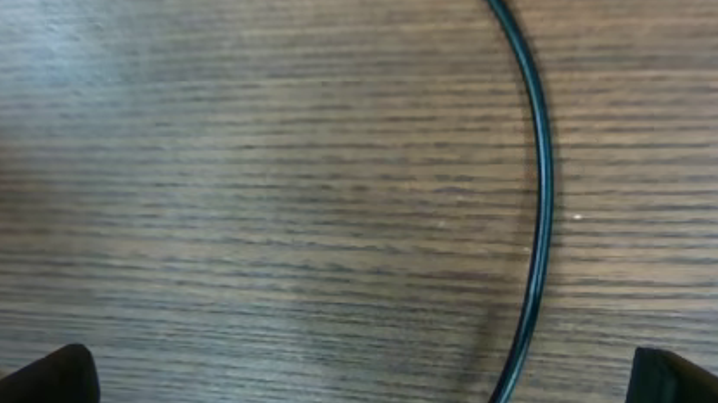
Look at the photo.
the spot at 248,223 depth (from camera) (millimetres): 138
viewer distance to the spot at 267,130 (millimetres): 134
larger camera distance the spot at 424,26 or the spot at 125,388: spot at 125,388
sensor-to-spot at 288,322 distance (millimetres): 139
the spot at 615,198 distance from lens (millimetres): 119
